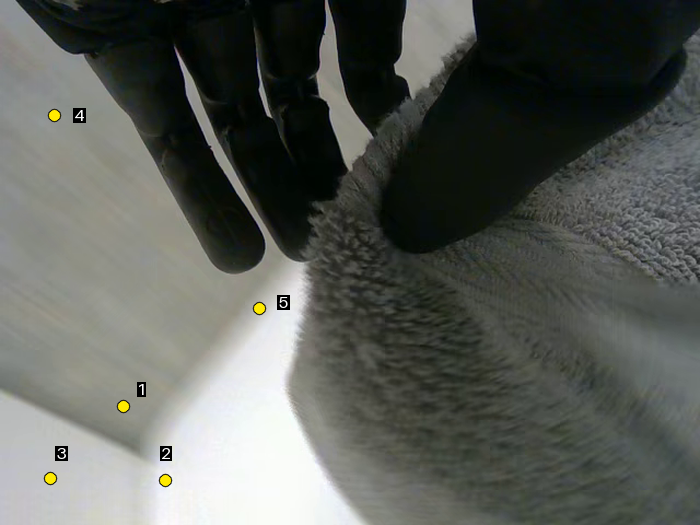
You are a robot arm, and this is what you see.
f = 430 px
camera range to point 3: 43.6 cm.
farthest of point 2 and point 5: Point 5.
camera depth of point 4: 48.4 cm.
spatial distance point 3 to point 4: 39.4 cm.
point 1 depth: 56.8 cm.
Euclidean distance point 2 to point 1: 11.5 cm.
